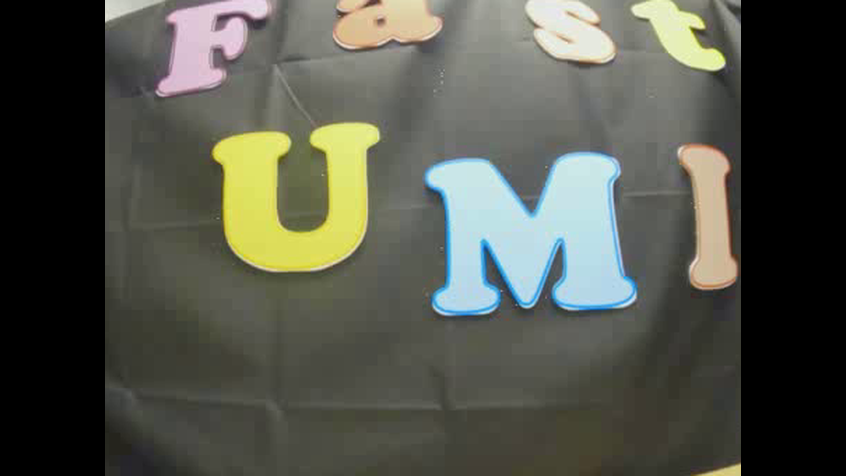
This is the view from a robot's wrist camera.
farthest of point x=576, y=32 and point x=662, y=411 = Point x=576, y=32.
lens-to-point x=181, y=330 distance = 0.696 meters.
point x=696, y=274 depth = 0.754 meters.
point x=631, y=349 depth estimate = 0.746 meters.
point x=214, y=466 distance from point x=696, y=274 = 0.988 meters.
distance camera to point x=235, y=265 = 0.727 meters.
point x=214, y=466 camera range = 0.629 meters.
